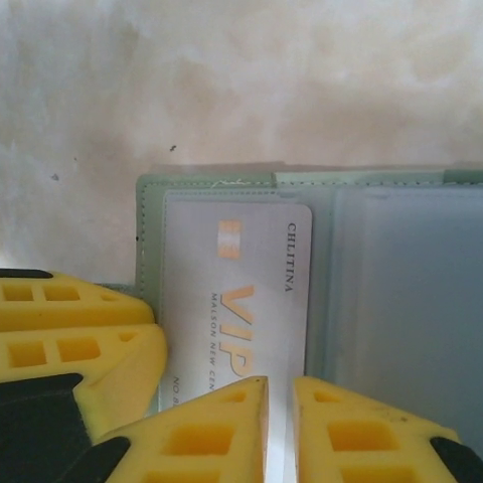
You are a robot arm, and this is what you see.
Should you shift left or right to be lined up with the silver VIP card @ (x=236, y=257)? Left.
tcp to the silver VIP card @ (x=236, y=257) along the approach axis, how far 3.1 cm.
